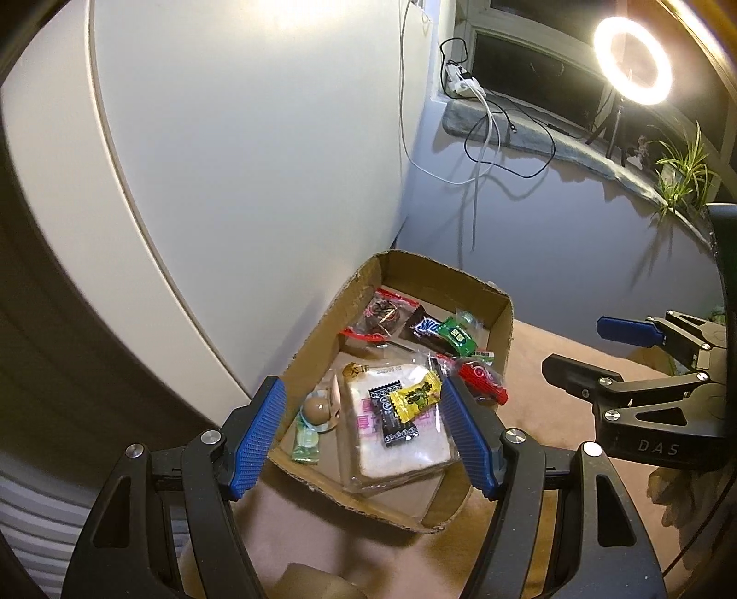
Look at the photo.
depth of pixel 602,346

Roughly 0.739m.

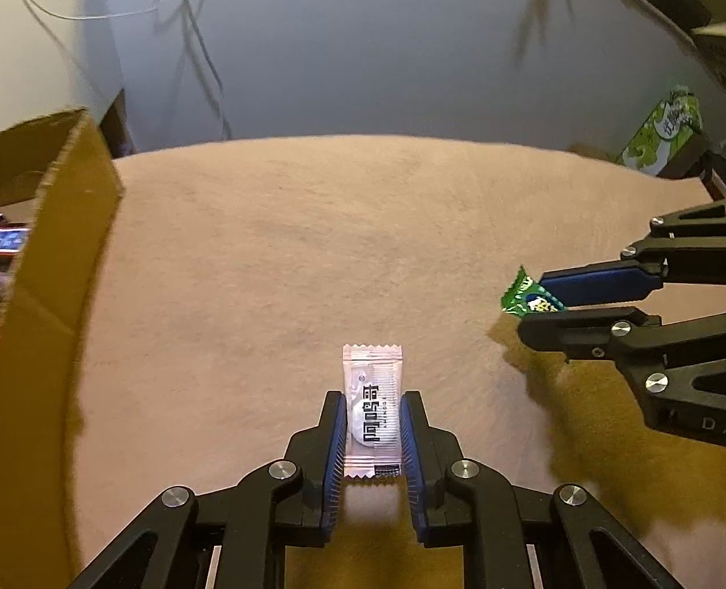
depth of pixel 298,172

Roughly 0.195m.

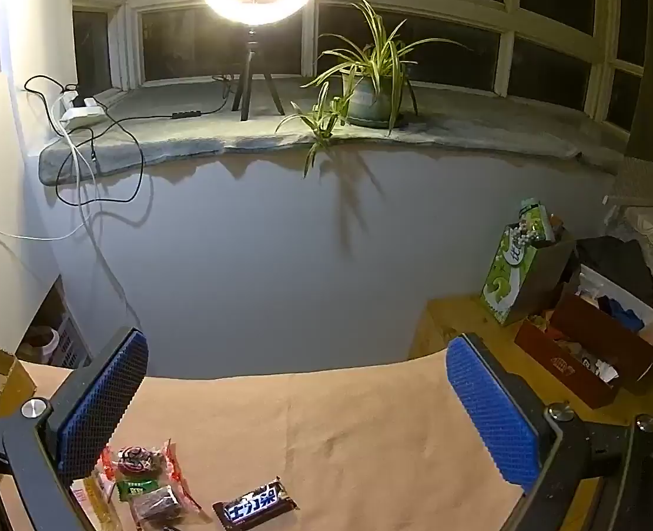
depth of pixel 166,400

Roughly 0.395m.

